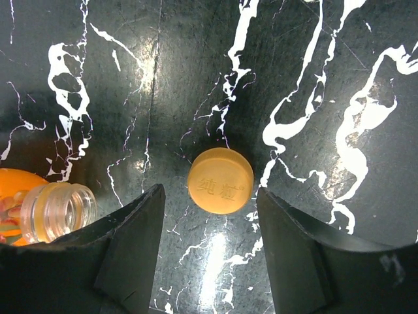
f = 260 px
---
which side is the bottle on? Left
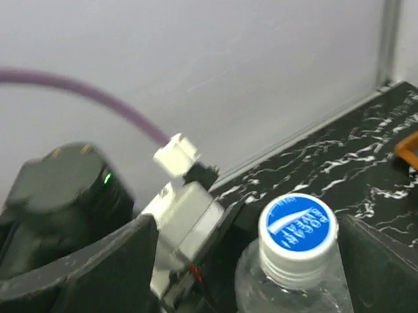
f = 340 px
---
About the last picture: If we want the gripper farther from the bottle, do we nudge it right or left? Left
